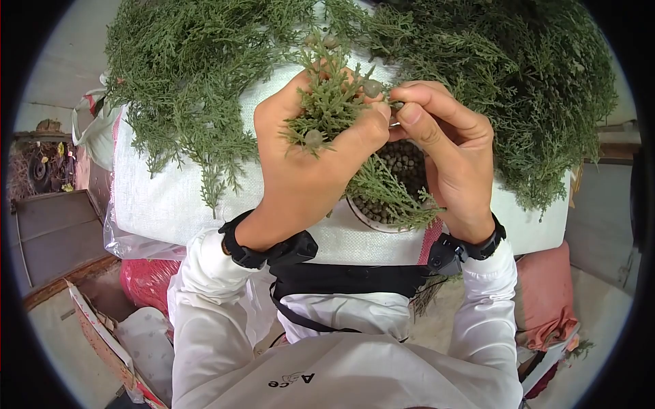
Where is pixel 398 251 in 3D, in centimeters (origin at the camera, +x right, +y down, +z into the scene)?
(10.1, 7.2, 27.8)

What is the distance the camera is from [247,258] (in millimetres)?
185

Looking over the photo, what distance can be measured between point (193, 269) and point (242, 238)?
0.120 meters

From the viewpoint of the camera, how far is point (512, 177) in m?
0.235

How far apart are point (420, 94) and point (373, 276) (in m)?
0.448

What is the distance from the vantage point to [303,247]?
0.214 m

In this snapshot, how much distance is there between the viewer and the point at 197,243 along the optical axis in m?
0.215

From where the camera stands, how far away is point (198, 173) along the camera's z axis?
10.43 inches

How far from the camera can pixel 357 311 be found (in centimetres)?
40.3

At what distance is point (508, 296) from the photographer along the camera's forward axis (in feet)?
0.721

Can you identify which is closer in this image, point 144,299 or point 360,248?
point 360,248

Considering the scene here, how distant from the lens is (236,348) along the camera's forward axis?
212 mm

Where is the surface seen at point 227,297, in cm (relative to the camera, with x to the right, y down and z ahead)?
(-15.3, 14.9, 27.1)

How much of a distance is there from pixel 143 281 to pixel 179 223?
2.924 ft

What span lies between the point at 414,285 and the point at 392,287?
7.5 centimetres

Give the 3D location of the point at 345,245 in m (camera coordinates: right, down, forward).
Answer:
(0.024, 0.060, 0.276)

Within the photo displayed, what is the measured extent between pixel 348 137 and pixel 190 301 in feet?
0.939

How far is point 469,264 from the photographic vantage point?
0.233m

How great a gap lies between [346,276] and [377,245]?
22.9 centimetres
